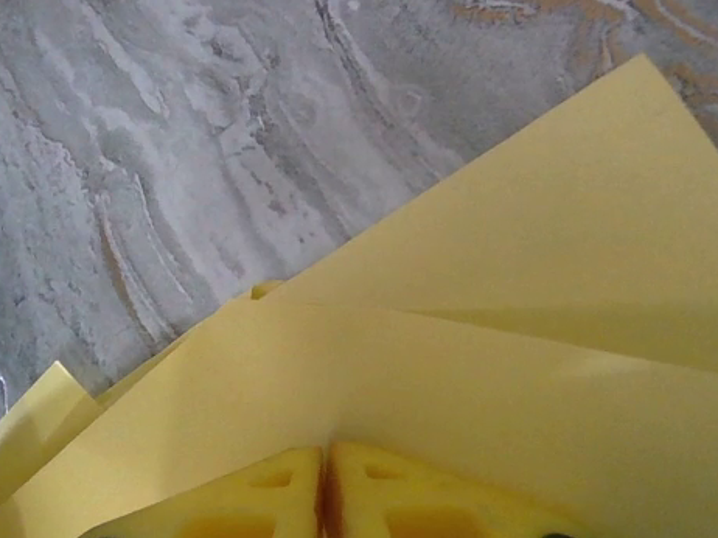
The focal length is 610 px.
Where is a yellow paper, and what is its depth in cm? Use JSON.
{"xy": [602, 230], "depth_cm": 7.7}
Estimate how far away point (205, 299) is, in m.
0.102
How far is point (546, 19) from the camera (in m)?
0.080
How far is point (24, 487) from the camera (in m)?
0.112
